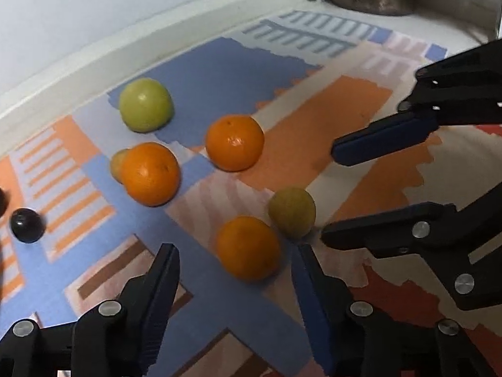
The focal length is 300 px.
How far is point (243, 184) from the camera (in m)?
0.20
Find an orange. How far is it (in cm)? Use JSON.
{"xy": [248, 245], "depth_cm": 14.1}
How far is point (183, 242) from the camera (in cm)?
17.6
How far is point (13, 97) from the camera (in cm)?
28.0
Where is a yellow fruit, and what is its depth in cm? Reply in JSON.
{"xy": [292, 207], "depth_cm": 15.7}
